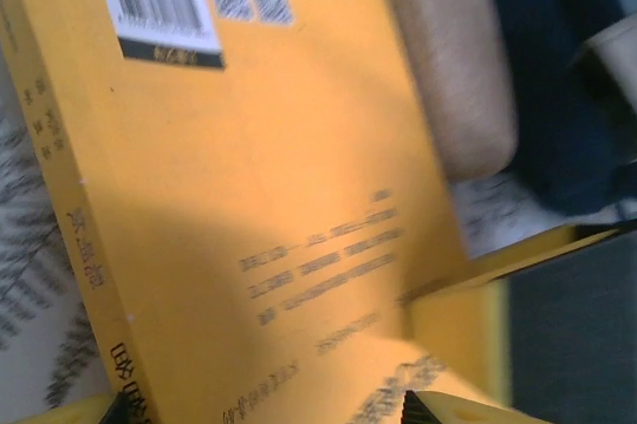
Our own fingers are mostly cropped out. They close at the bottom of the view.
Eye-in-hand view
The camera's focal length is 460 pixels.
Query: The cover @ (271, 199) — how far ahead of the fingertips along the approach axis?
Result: 4.8 centimetres along the approach axis.
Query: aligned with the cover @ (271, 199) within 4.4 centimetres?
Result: yes
